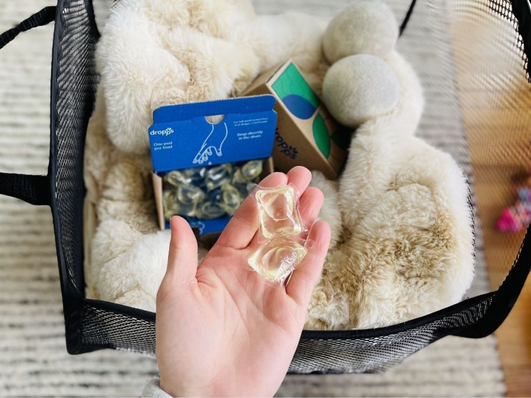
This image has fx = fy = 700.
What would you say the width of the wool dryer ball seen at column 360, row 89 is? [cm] 7.0
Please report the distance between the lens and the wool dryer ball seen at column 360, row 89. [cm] 63.7
